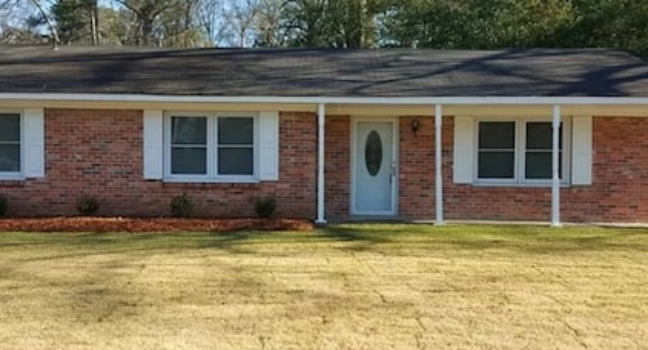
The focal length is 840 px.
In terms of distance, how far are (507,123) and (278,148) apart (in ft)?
14.3

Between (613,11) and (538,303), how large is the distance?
1868 cm

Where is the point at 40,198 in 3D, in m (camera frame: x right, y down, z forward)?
(-5.15, 0.43, 14.93)

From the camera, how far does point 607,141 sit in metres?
15.9

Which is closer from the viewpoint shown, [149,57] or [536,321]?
[536,321]

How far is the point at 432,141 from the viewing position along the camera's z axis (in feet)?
52.4

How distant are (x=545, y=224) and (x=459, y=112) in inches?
101

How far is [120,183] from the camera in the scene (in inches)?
591

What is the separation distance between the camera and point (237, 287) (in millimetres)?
8175

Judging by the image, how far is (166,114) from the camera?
595 inches

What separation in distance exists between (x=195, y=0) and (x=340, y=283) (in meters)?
33.1

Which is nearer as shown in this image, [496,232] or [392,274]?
[392,274]

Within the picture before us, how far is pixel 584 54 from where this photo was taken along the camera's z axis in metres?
18.7

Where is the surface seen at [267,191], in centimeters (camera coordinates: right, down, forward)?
(-102, 29, 1521)

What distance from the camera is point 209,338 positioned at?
6140mm

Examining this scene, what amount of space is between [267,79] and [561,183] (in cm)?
579

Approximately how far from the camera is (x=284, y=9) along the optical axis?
30.1 meters

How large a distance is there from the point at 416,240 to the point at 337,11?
52.2 feet

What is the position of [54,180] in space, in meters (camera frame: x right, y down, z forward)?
(-4.89, 0.10, 14.92)

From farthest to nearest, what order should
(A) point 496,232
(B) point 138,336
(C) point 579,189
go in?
1. (C) point 579,189
2. (A) point 496,232
3. (B) point 138,336

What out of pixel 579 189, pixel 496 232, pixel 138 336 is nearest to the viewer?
pixel 138 336

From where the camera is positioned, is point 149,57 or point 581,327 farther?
point 149,57

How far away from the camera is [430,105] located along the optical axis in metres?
14.7
